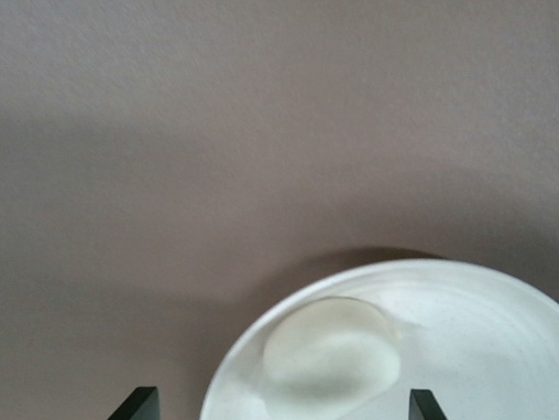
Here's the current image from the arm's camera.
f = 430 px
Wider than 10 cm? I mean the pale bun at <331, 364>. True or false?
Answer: false
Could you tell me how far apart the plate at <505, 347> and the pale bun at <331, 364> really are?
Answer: approximately 8.6 cm
